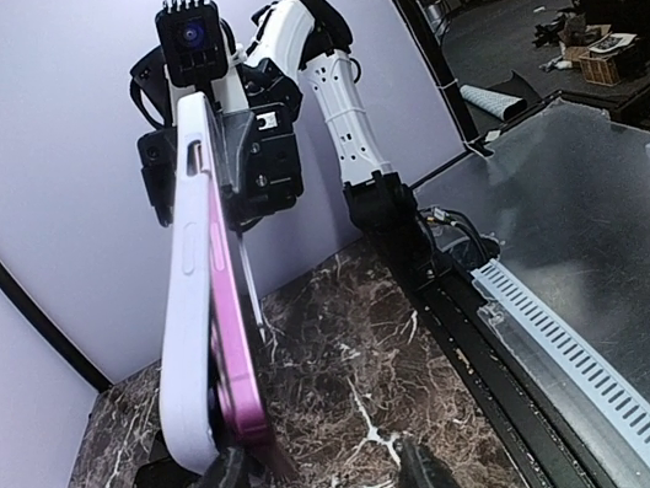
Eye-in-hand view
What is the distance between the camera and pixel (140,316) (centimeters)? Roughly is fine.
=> 87 cm
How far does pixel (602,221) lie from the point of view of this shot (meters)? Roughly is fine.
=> 0.47 m
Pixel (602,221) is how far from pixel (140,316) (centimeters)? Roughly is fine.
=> 89 cm
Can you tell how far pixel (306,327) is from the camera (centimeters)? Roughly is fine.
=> 65 cm
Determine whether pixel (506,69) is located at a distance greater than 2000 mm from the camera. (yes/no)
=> yes
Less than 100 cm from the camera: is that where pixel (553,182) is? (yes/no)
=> yes
